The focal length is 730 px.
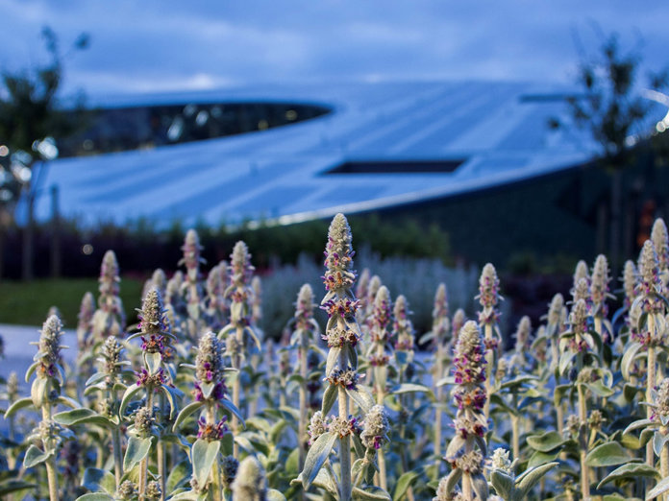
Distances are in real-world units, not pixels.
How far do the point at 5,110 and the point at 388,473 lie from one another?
41.7 feet

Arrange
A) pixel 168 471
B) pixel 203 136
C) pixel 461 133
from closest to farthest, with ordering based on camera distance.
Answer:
pixel 168 471
pixel 461 133
pixel 203 136

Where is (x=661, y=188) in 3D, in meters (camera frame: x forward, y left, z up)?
(21.09, -9.51, 1.80)

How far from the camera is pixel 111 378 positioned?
2562 mm

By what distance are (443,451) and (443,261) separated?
34.7 feet

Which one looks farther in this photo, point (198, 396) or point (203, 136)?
point (203, 136)

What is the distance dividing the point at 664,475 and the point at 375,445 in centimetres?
102

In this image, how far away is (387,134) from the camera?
2381 centimetres

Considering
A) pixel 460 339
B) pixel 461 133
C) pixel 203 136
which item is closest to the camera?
pixel 460 339

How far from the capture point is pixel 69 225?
17.5 metres

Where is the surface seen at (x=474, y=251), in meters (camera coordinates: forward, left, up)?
(18.70, -3.60, -0.04)

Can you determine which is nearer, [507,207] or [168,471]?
[168,471]

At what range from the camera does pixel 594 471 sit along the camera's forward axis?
10.9ft

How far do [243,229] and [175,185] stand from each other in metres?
7.24

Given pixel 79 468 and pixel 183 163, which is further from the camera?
pixel 183 163

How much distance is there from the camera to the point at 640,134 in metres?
14.3

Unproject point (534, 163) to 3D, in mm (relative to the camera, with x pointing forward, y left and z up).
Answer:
(19047, -5258, 2282)

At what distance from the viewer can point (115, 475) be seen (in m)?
2.88

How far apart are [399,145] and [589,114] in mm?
8578

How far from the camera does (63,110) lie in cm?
1530

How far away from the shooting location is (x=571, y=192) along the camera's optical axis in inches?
758

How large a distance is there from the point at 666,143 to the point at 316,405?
41.8ft

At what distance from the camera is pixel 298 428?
374cm
